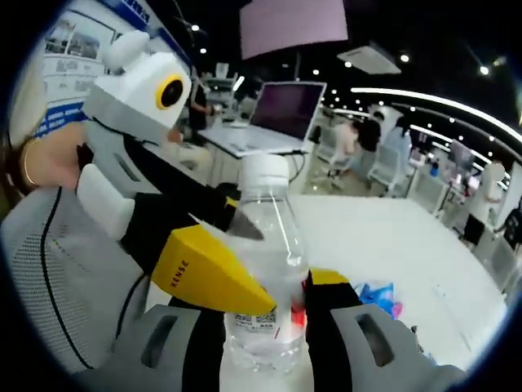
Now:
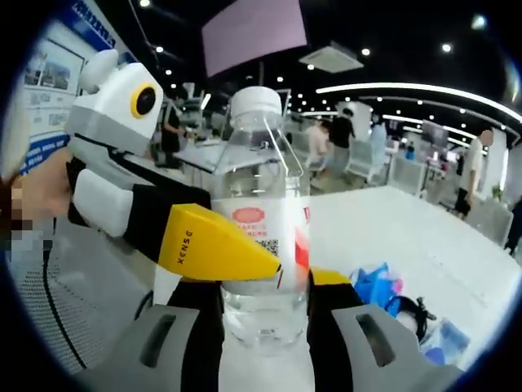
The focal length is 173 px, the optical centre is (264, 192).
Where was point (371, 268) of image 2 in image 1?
[376, 285]
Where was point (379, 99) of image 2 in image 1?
[412, 108]
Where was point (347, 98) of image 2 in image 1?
[380, 102]
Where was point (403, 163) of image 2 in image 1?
[426, 179]
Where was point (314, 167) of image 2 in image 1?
[338, 165]
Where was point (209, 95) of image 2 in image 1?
[242, 77]
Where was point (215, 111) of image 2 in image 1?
[247, 94]
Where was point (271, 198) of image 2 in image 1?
moved
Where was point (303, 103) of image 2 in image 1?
[336, 99]
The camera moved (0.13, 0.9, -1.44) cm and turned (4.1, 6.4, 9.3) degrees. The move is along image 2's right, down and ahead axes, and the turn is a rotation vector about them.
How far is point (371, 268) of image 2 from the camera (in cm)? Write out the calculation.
Same point in image 1: (376, 285)
Lens distortion: too large to triangulate
Estimated depth ≈ 27.7 cm
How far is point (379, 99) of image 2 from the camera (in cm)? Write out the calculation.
Same point in image 1: (412, 108)
Lens distortion: too large to triangulate
Estimated depth ≈ 382.0 cm
